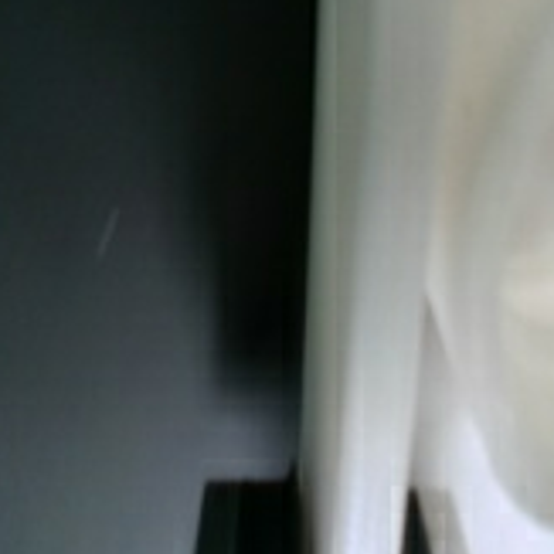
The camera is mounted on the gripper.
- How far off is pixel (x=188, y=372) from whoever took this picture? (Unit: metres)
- Approx. 0.106 metres.
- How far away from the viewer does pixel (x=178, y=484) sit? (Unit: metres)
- Approx. 0.112 metres.
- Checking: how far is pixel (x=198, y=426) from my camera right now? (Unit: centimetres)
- Approx. 10.9 centimetres.
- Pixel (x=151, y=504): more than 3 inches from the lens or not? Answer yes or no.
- Yes.
